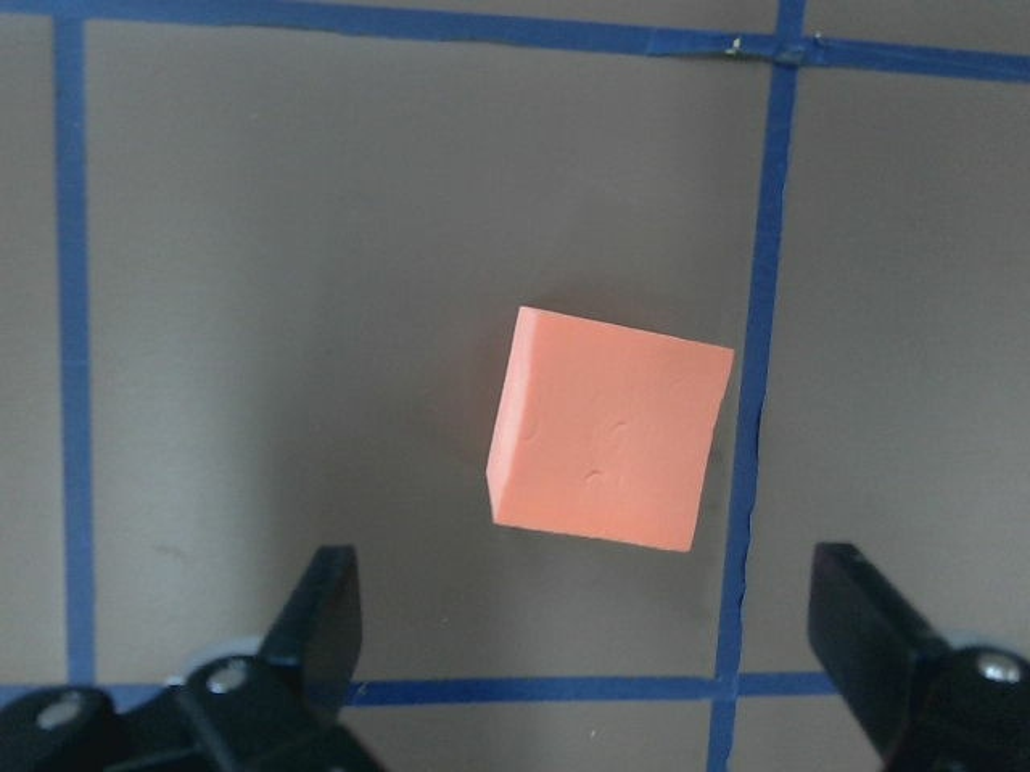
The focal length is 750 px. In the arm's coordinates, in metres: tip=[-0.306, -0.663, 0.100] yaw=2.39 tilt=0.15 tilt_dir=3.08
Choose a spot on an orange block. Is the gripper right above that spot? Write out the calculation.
Orange block: at (609, 406)
Going straight down, the gripper lands at: (549, 497)
Error right in the image ≈ 0.018 m
Error up in the image ≈ 0.026 m
Image right, in the arm's axes = (cos(yaw), sin(yaw)) = (cos(2.39), sin(2.39)) = (-0.731, 0.683)
Image up, in the arm's axes = (-sin(yaw), cos(yaw)) = (-0.683, -0.731)
Move = error right * image right + error up * image up = 0.018 * (-0.731, 0.683) + 0.026 * (-0.683, -0.731) = (-0.031, -0.007) m
Target = tip + move = (-0.306, -0.663) + (-0.031, -0.007) = (-0.337, -0.670) m
Distance to move = sqrt((-0.031)^2 + (-0.007)^2) = 0.032 m
Lined up (within 0.02 m)? 0.032 >= 0.02, so no
